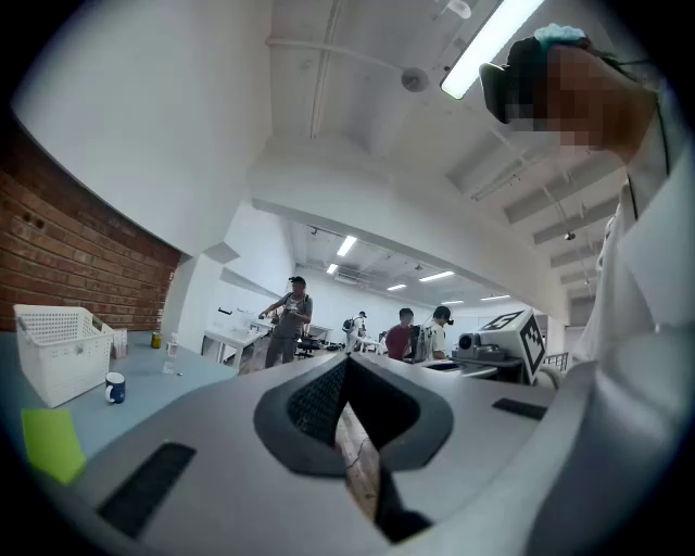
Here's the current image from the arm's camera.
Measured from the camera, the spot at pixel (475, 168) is 1.43m away.
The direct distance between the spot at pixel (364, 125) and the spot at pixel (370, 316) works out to 4.38m.
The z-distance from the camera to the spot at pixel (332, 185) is 1.41m.
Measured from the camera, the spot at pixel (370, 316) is 4.70m away.
